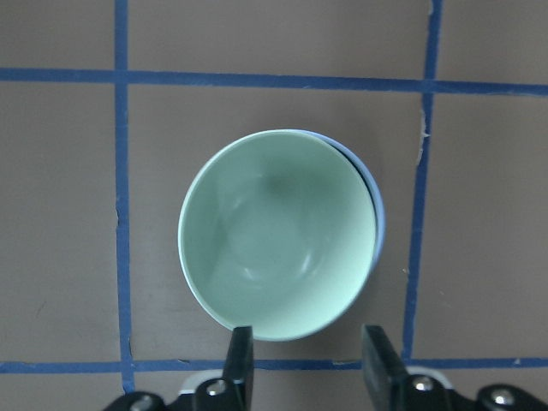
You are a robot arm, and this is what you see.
### Estimate the camera's range to the surface at <112, 352>. Measure in millimetres.
335

### Along the viewing direction, how far away is the surface at <117, 68>? Measure in millimetres.
306

### Which would the camera see as farther away: the surface at <156, 50> or the surface at <244, 139>?
surface at <156, 50>

### distance camera the surface at <454, 220>
Measure in millimetres.
332

### Looking at this photo, what's the depth of the surface at <488, 208>? Measure in millimetres.
332

### Say the depth of the surface at <59, 227>. Measure in millimetres.
320

### Can you measure the surface at <244, 139> to the surface at <117, 68>? Measure in millimetres.
129

